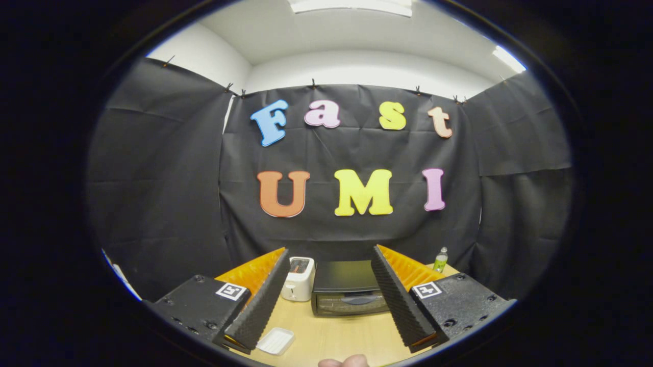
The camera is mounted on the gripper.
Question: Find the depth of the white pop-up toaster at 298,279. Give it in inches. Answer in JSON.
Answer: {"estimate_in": 21.9}

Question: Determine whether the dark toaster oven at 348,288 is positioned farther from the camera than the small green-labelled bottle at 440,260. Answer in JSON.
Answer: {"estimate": false}

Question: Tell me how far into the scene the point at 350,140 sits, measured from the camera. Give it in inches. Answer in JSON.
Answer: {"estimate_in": 40.7}

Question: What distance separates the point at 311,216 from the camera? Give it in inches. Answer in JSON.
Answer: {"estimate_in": 39.8}

